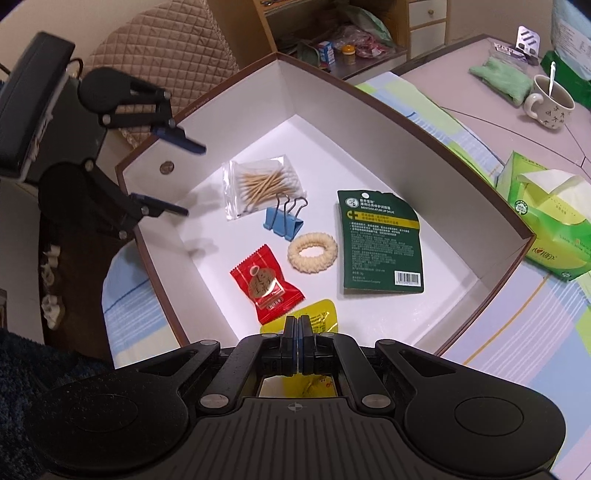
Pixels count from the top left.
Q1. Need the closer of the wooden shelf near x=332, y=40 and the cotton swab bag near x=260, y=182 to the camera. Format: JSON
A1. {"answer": "cotton swab bag"}

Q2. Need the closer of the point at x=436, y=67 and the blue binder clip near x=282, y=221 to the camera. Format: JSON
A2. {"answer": "blue binder clip near x=282, y=221"}

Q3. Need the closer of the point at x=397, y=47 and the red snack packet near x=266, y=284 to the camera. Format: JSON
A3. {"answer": "red snack packet near x=266, y=284"}

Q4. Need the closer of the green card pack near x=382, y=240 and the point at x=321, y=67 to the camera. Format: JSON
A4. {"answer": "green card pack near x=382, y=240"}

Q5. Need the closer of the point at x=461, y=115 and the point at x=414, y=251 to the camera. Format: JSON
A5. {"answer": "point at x=414, y=251"}

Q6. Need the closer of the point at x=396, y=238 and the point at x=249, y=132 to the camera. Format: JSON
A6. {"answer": "point at x=396, y=238"}

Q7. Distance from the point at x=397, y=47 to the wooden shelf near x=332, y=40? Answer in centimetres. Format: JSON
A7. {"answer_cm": 27.7}

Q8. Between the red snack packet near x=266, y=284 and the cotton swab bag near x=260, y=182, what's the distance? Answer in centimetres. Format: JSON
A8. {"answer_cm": 12.7}

